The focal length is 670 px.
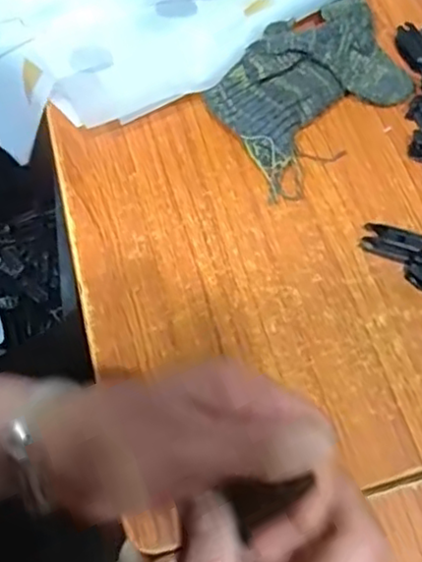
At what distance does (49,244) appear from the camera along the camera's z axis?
987 mm

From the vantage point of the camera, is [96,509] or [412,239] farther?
[412,239]

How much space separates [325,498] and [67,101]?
1.066 feet

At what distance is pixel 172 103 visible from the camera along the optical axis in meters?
0.470

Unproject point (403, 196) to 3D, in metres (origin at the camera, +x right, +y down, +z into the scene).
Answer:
(0.129, -0.057, 0.441)

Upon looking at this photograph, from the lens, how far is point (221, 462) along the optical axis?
278 mm

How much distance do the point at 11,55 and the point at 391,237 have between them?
0.310m

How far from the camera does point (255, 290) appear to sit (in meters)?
0.413

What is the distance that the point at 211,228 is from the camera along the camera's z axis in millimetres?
432

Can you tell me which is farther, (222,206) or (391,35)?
(391,35)

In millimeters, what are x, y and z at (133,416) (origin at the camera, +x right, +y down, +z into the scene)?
(-31, 53, 278)

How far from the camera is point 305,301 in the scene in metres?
0.410

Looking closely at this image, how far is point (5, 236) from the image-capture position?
1.029m

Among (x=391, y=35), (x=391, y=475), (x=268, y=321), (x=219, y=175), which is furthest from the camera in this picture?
(x=391, y=35)

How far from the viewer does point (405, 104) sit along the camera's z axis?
46.7 centimetres

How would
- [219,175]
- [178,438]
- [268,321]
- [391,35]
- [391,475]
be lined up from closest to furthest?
[178,438]
[391,475]
[268,321]
[219,175]
[391,35]

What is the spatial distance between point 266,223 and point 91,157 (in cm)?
13.0

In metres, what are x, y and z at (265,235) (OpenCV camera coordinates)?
(0.035, -0.030, 0.429)

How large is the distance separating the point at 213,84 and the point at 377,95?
11.6cm

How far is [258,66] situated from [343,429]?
24.3 cm

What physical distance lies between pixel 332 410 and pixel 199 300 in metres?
0.101

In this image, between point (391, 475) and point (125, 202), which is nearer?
point (391, 475)

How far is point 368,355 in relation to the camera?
394mm
